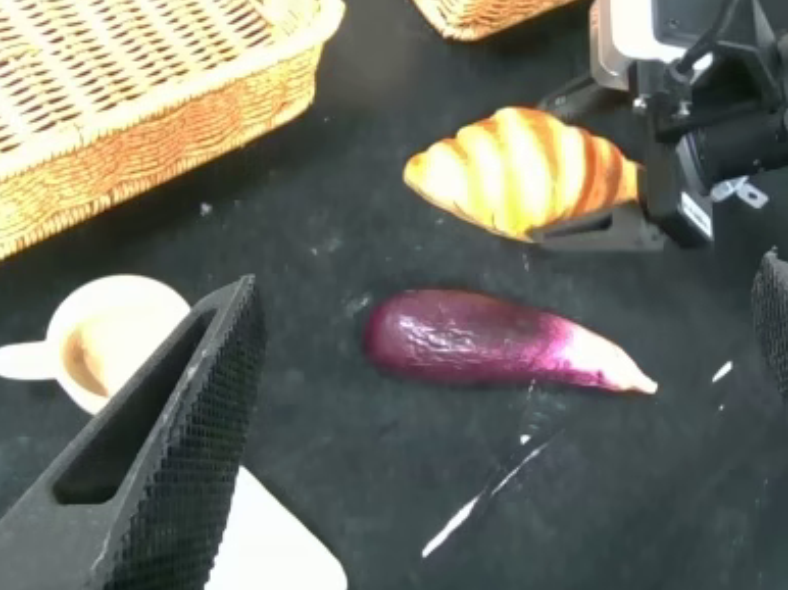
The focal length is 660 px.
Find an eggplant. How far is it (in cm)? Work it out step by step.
Position in the image: (448, 335)
Opposite edges: (509, 382), (513, 302)
Apparent span = √((513 - 509)² + (382 - 302)²) = 80 px
Real span ≈ 4.0 cm
Distance = focal length × real span / apparent span = 660 × 4.0 / 80 = 33.0 cm
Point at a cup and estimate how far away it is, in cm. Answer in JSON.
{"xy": [115, 317], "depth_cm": 27.2}
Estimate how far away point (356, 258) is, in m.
0.348
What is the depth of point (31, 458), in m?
0.267
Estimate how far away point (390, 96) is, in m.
0.389
